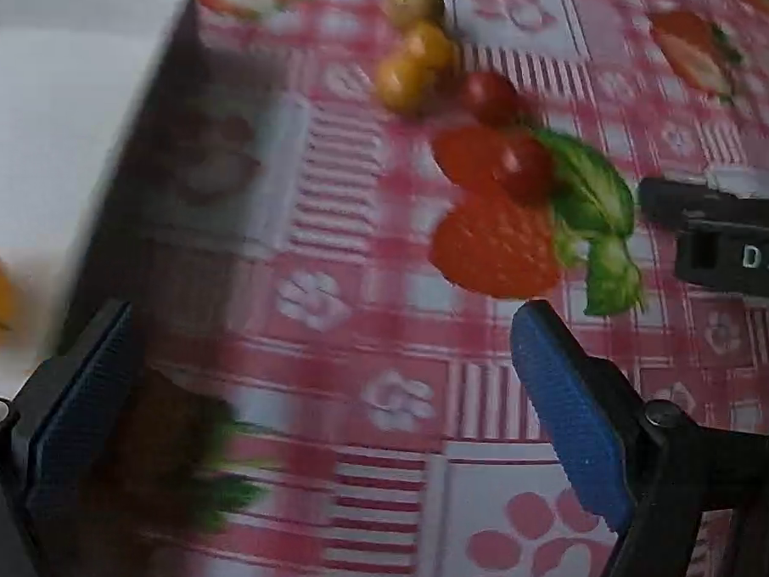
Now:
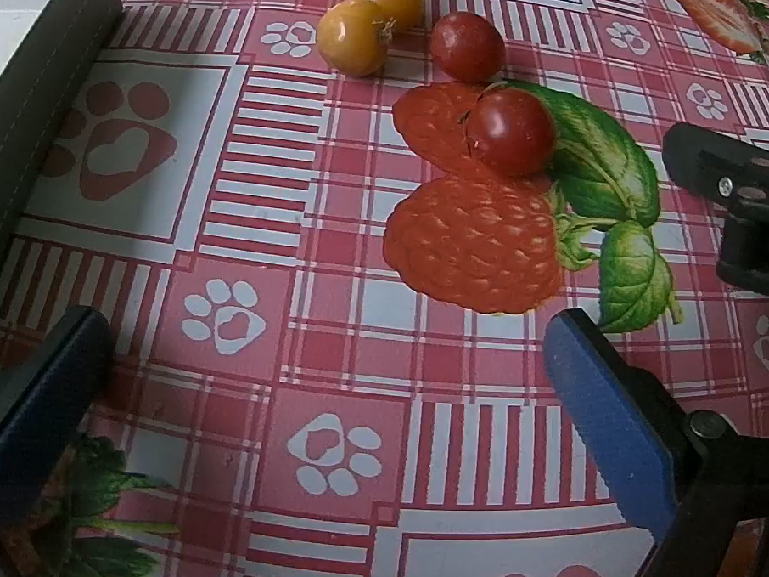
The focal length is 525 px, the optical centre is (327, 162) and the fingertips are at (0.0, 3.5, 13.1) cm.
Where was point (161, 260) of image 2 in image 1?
[259, 257]
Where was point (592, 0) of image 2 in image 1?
[588, 52]
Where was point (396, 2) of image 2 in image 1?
[434, 57]
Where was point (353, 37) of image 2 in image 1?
[403, 88]
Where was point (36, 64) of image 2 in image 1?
[150, 98]
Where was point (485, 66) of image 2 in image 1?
[503, 115]
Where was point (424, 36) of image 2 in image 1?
[454, 84]
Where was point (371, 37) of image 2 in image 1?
[417, 89]
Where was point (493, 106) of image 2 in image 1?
[508, 146]
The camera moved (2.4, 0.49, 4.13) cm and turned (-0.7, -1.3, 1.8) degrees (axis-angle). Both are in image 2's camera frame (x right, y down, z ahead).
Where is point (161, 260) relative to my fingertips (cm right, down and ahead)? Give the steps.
Same point in image 1: (259, 257)
Lens distortion: small
With the camera's turn undone = (259, 257) rotated by (0.7, 1.3, -1.8) degrees = (274, 252)
Disparity in x = 274 - 161 = 113 px
Pixels from centre = 274 - 327 = -53 px
Depth = (focal length * move right - pixels from centre * move ahead) / disparity = (525 * 2.4 - (-53) * 4.13) / 113 = (1260 - (-218.89)) / 113 = 1478.89 / 113 = 13.1 cm
Right of the camera ≈ -4.3 cm
Down from the camera ≈ 2.6 cm
Offset = (right, down, depth) - fingertips = (-4.3, 2.6, 13.1) - (0.0, 3.5, 13.1) = (-4.3, -0.9, 0.0) cm
Between the fingers? maybe
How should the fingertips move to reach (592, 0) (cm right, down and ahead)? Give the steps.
Same point in image 1: (588, 52)
Lens distortion: too large to triangulate
Estimated depth ≈ 19.1 cm
Right of the camera ≈ 11.0 cm
Down from the camera ≈ -6.7 cm
Offset = (right, down, depth) - fingertips = (11.0, -6.7, 19.1) - (0.0, 3.5, 13.1) = (11.0, -10.2, 6.0) cm
Between the fingers? no
